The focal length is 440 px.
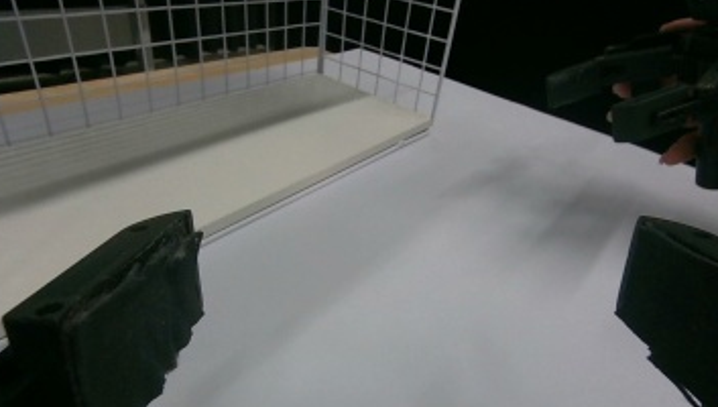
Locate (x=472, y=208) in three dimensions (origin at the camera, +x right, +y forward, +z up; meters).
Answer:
(0.089, 0.342, -0.004)

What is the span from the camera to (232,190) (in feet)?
0.970

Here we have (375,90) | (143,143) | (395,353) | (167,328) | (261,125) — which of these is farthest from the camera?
(375,90)

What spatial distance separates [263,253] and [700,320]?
228 mm

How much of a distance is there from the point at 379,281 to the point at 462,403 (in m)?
0.084

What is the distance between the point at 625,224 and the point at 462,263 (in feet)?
0.541

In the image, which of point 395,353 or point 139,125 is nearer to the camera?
point 395,353

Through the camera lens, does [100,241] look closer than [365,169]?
Yes

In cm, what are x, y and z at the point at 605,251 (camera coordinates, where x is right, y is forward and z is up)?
(18.0, 31.7, -3.5)

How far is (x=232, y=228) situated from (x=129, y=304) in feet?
0.726

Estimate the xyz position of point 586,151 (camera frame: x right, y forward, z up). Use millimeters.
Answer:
(243, 466, 55)

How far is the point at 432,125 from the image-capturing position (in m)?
0.471

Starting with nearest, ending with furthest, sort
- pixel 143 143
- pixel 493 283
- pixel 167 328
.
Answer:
1. pixel 167 328
2. pixel 493 283
3. pixel 143 143

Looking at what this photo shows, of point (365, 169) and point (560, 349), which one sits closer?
point (560, 349)

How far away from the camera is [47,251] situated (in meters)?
0.228

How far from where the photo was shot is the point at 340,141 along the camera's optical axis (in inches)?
14.85

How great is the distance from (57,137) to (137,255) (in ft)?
1.034

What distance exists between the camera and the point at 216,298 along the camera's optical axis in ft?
0.767

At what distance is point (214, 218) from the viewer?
0.883 feet

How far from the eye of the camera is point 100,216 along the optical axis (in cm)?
25.5

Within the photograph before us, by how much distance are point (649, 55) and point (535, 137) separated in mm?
184

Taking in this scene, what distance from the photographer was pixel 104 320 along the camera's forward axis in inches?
2.32

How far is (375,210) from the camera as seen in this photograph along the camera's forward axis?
32.2 centimetres
